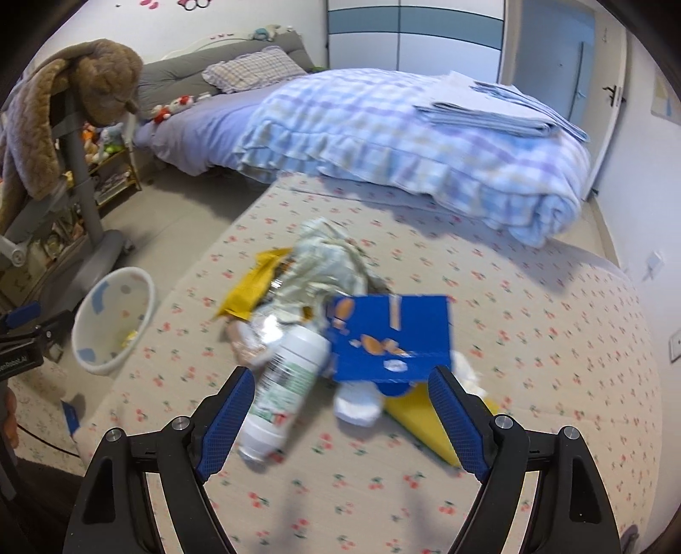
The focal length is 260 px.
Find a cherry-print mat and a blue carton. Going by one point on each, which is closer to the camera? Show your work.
Cherry-print mat: at (532, 341), depth ≈ 24.6 cm
Blue carton: at (392, 337), depth ≈ 19.6 cm
Compare the depths: 19.6 < 24.6
Closer to the camera: blue carton
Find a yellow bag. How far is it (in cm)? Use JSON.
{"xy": [251, 290], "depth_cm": 24.1}
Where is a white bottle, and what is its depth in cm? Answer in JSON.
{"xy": [285, 384], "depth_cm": 17.9}
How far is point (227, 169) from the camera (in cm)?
110.4
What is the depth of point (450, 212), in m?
0.365
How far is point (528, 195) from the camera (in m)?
0.261
